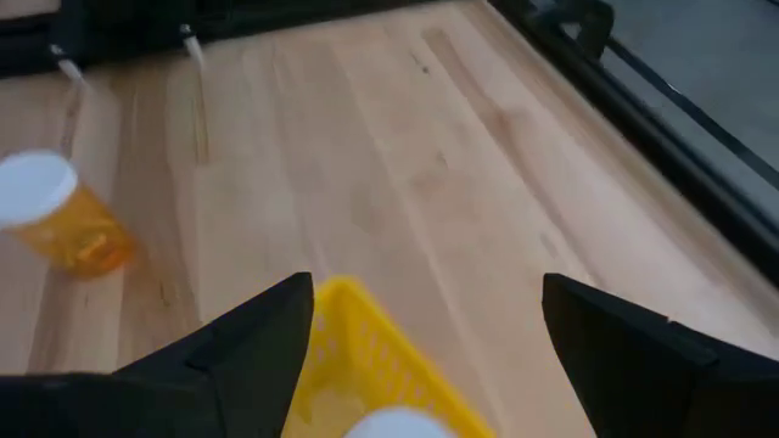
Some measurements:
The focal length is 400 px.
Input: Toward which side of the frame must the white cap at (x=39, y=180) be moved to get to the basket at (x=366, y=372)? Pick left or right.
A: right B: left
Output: A
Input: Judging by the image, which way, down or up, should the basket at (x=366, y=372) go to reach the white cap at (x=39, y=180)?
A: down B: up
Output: B
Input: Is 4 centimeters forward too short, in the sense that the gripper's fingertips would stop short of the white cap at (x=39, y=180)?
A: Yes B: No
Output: A
